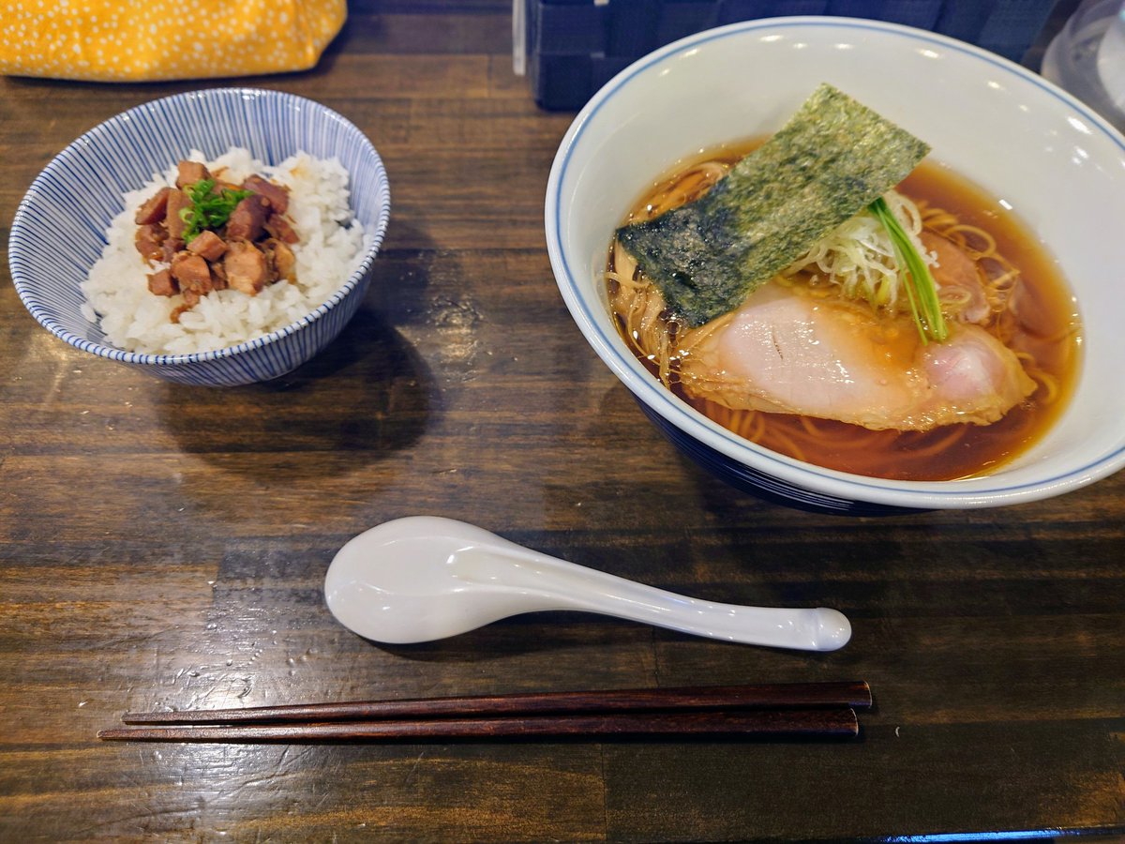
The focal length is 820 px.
Confirm or deny: the diced braised pork near (215, 237) is wider than 0.9 inches. Write 1 for yes and 0 for no. 1
4 inches of clearance, enough for the blue striped bowl near (153, 148)? Write 1 for yes and 0 for no. 0
Give an estimate of the distance between the white ceramic soup spoon near (522, 580) and the diced braised pork near (215, 237). Give it in inches. ~6.2 inches
How much jaw opening does the chopped green onion near (913, 276) require? Give it in inches. ~0.4 inches
Determine the length of the chashu pork slice near (849, 364). Give it in inches. ~4.5 inches
From end to end, how long is the white ceramic soup spoon? Give it in inches. ~6.1 inches
